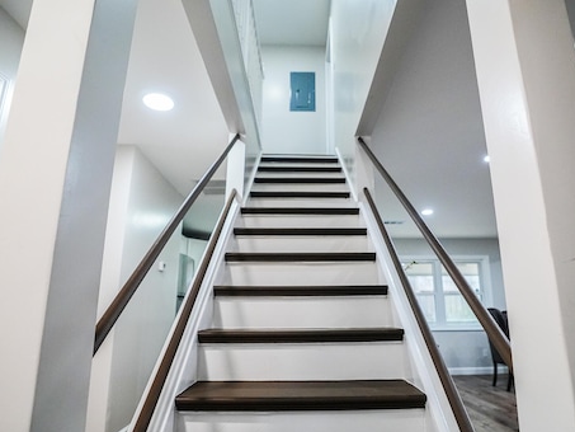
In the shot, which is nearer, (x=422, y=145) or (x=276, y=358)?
(x=276, y=358)

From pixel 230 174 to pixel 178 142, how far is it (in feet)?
2.12

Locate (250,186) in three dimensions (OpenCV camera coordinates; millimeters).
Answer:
(-349, -282, 3293)

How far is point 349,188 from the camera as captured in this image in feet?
10.5

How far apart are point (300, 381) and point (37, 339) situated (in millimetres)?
1086

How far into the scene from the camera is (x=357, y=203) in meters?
2.84

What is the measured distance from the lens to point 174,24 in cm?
189

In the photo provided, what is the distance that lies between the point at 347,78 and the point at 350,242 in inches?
69.0

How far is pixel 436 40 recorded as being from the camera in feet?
5.93

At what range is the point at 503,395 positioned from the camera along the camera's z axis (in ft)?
13.4

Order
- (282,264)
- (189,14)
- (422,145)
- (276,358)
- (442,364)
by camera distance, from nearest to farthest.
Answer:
(442,364) → (276,358) → (189,14) → (282,264) → (422,145)

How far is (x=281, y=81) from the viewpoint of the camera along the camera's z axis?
580 centimetres

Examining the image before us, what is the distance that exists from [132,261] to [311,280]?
1.85m

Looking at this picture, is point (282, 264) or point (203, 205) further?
point (203, 205)

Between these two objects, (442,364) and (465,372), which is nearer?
(442,364)

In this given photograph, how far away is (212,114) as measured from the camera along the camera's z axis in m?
2.71

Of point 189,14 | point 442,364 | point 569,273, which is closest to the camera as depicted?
point 569,273

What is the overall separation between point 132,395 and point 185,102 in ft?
8.41

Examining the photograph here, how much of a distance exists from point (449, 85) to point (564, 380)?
204cm

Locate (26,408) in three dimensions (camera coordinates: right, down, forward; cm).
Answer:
(-48, 35, 62)

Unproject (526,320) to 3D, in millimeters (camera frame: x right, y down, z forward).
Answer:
(498, 219, 657)

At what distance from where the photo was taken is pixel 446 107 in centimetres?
238

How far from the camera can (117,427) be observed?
2.70m
